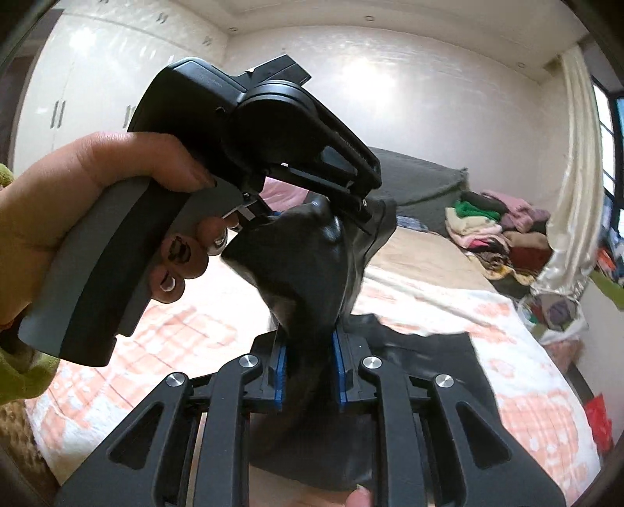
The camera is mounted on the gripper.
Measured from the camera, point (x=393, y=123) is 1.917 metres away.
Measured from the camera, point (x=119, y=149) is 0.057 metres away.
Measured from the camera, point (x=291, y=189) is 1.090 metres away.
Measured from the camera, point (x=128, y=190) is 0.069 metres away.
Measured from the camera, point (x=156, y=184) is 0.078 metres away.
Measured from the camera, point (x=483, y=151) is 1.678 metres away.
